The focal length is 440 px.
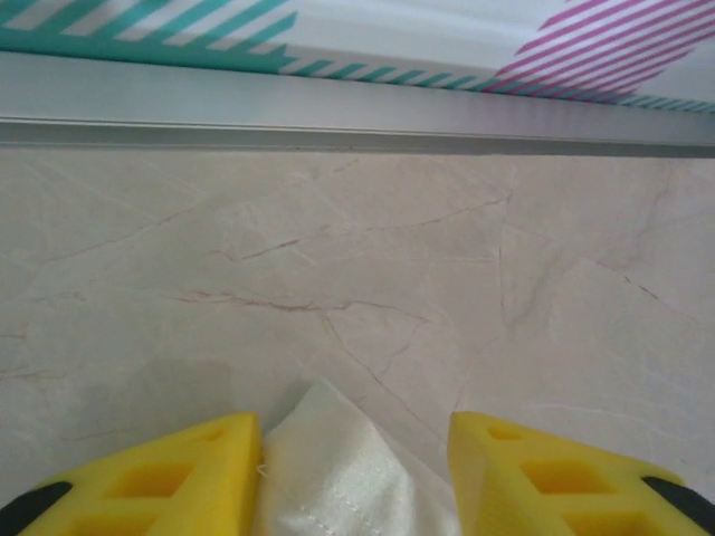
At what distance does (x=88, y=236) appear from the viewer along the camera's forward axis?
0.318ft

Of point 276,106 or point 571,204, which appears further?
point 571,204

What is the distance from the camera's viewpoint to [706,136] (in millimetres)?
229

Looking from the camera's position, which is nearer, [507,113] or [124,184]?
[124,184]

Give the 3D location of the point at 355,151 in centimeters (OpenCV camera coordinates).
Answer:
(0.2, -3.7, 13.6)

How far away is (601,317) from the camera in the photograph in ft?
0.49

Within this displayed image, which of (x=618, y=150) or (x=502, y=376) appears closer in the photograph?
(x=502, y=376)

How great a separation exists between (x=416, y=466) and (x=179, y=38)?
0.14 m

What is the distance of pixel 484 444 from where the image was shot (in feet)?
0.24

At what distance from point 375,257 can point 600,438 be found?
0.09 metres

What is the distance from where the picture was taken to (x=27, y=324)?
0.289 feet

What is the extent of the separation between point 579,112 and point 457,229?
0.11 m

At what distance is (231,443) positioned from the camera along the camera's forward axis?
77mm

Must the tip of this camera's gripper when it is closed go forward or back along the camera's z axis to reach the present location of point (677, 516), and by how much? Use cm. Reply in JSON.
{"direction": "back", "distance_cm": 3.8}

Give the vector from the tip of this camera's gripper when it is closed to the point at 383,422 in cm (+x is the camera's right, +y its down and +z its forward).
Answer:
(0.7, 0.3, 1.8)

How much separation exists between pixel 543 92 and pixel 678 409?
0.450ft

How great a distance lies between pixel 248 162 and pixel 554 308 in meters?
0.11

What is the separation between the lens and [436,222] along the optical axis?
0.440ft

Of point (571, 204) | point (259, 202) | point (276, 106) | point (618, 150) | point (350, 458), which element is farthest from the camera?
point (618, 150)

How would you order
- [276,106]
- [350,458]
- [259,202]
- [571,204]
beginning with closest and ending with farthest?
[350,458], [259,202], [276,106], [571,204]

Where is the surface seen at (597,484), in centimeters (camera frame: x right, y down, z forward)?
(3.7, 3.2, 6.6)

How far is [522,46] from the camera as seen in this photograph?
161 millimetres

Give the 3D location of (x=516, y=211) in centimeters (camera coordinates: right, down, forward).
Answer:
(5.6, -2.0, 14.8)

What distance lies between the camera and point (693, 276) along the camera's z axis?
17.5 centimetres

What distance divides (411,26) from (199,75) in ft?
0.23

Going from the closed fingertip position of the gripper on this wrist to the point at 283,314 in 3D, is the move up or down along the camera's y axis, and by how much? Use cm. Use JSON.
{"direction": "up", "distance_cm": 2.4}

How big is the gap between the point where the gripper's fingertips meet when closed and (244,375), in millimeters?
29
